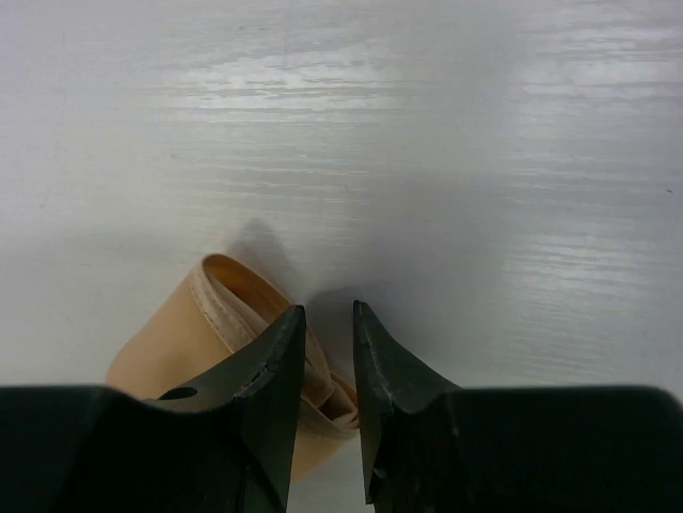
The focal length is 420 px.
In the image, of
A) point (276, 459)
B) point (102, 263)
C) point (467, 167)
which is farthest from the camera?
point (102, 263)

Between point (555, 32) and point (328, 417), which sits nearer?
point (555, 32)

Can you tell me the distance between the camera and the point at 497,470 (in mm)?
30

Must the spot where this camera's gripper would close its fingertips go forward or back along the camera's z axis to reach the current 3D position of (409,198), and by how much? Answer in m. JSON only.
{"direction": "back", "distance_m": 0.019}

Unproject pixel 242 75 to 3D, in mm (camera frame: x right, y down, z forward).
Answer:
(-31, -56, 127)

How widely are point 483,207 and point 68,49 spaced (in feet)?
0.471

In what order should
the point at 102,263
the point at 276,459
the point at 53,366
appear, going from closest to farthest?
the point at 276,459
the point at 102,263
the point at 53,366

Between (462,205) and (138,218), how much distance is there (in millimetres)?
117

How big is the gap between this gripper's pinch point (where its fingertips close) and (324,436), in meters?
0.044

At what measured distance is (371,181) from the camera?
0.429ft

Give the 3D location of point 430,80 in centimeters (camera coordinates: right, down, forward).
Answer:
(2.4, -4.9, 11.6)

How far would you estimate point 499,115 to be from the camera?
0.377 feet

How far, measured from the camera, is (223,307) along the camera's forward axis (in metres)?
0.140

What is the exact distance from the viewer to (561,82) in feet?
0.356

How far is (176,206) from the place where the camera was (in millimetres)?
151

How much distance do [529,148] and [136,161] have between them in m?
0.129

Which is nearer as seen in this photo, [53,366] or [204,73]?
[204,73]

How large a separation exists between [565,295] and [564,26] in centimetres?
7.5

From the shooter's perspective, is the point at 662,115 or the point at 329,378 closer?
the point at 662,115

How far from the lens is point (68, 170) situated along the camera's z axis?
156 millimetres

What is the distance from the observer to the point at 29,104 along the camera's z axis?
0.149m

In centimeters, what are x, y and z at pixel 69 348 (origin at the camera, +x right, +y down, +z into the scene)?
(-12.9, 4.2, 19.7)

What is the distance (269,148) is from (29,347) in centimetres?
16.7

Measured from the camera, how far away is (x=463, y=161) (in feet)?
0.400

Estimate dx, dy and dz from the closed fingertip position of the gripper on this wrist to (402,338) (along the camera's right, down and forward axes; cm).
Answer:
(2.6, 0.9, 0.1)

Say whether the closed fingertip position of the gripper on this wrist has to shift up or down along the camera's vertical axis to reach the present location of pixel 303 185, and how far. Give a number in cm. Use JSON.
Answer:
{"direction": "up", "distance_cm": 4.3}

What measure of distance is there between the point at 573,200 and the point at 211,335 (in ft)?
0.388
